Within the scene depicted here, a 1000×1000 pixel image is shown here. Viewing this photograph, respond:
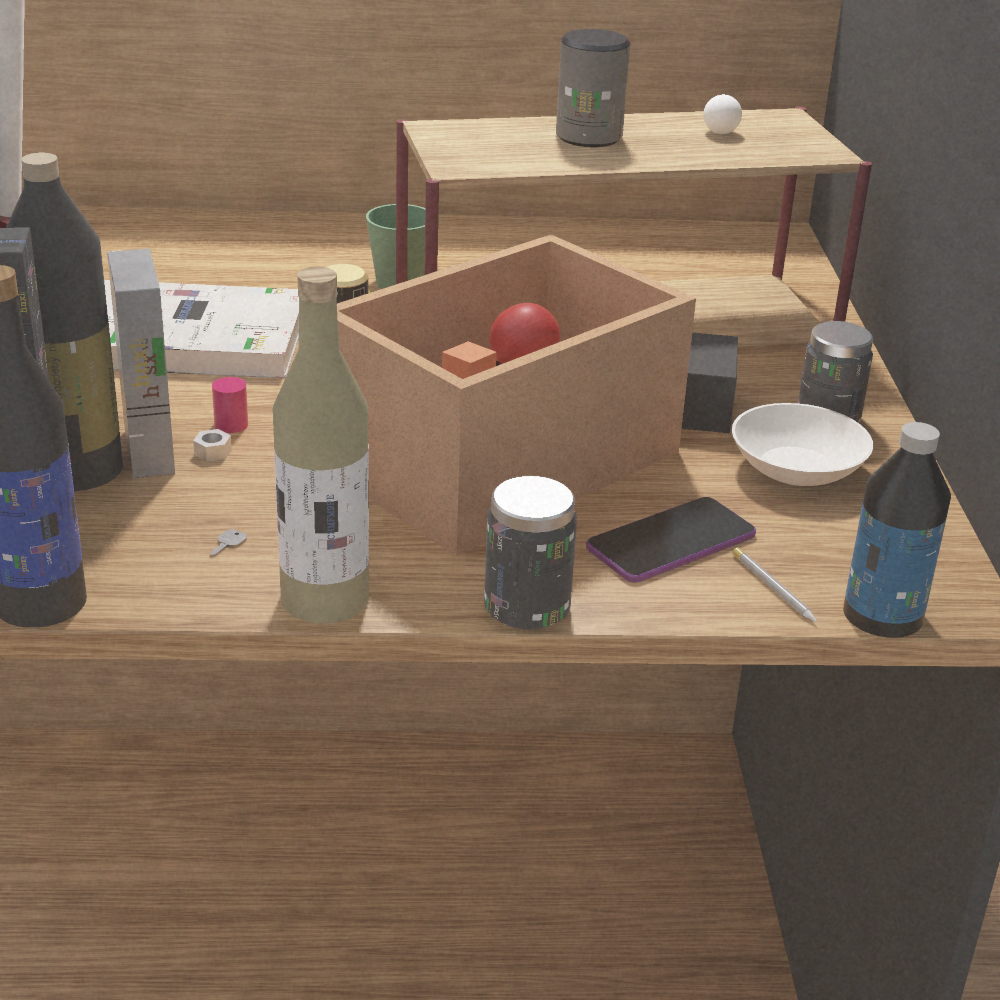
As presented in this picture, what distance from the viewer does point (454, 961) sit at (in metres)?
2.178

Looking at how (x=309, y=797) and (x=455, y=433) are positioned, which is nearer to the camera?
(x=455, y=433)

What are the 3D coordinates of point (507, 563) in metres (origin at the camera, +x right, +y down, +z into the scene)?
(0.006, 0.052, 1.290)

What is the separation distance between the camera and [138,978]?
213.2 cm

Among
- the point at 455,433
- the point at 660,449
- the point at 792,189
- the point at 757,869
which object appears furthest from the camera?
the point at 757,869

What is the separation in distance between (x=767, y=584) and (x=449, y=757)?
4.065 feet

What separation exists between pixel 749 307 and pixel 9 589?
0.965 meters

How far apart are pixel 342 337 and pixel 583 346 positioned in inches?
8.67

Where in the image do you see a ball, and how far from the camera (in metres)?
(722, 114), 1.730 metres

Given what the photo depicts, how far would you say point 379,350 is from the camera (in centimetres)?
139.8

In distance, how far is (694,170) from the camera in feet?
5.436

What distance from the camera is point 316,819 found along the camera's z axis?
2406 millimetres

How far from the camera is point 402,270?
184.3 cm

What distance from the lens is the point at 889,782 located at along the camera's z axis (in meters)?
1.742

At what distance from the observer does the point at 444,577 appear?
1.387 metres

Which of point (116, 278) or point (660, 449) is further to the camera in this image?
point (660, 449)

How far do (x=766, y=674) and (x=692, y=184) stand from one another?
0.747 m

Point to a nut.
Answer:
[212, 445]

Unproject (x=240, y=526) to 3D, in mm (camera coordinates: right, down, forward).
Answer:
(-239, 24, 1444)
